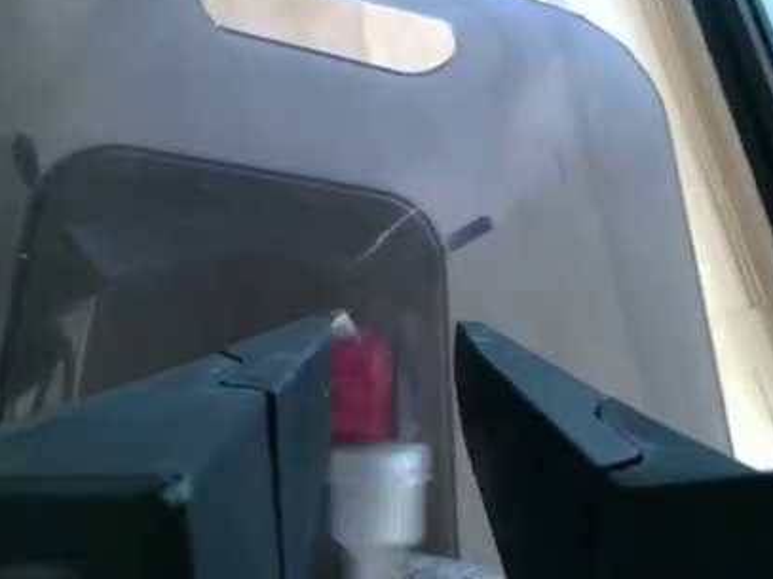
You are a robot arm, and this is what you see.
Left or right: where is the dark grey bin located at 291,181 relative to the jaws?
left
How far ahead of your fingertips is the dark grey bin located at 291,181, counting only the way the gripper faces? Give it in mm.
roughly 83 mm
